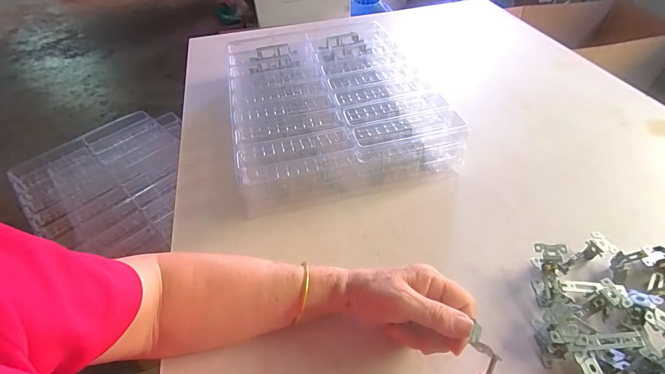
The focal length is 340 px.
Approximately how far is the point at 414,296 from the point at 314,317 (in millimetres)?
122

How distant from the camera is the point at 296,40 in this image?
2.424ft

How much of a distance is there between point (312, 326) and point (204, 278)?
127mm

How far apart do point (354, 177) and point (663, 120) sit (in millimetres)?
590

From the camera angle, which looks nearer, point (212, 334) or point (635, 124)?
point (212, 334)

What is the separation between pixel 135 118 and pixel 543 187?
0.985m

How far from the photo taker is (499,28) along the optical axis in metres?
0.965

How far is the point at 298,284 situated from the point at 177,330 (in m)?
0.129

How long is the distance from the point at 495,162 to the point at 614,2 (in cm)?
227.9

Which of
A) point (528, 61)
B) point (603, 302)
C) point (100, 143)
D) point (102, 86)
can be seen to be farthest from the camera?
point (102, 86)

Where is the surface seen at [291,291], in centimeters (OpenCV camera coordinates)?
(-4.3, 10.9, 35.4)

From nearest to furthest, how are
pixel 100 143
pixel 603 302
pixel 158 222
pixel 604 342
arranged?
pixel 604 342 < pixel 603 302 < pixel 158 222 < pixel 100 143

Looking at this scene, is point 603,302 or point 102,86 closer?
point 603,302

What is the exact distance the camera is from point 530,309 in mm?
392

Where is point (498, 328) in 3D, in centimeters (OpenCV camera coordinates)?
(18.5, 15.7, 37.7)

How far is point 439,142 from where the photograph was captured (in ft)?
1.676

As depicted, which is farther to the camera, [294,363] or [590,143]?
[590,143]

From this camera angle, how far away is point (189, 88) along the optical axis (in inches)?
30.89

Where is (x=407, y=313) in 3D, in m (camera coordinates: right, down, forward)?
(0.068, 0.115, 0.307)

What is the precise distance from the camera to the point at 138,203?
2.367 feet

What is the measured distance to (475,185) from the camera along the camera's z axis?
20.97 inches

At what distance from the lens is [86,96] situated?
2267mm

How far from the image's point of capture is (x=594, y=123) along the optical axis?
2.042 feet
